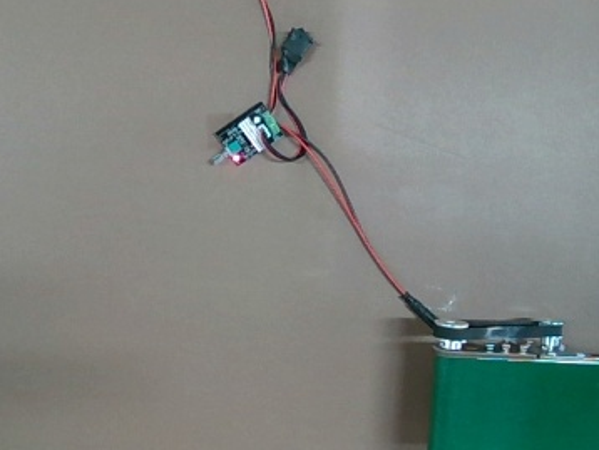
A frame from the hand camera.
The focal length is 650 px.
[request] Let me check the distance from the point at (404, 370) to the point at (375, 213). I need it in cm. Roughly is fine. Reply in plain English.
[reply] Just about 15 cm.
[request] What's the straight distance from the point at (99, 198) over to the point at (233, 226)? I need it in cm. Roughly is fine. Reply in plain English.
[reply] Roughly 12 cm.
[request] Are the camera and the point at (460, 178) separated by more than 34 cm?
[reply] Yes.
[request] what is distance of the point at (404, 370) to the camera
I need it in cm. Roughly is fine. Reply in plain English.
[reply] 60 cm.
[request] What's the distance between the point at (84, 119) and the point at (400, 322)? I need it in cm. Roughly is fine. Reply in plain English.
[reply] I get 33 cm.
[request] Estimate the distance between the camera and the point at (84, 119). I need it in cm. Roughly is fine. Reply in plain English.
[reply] Its depth is about 55 cm.
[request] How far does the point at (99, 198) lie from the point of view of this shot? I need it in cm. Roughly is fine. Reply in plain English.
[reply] 55 cm.
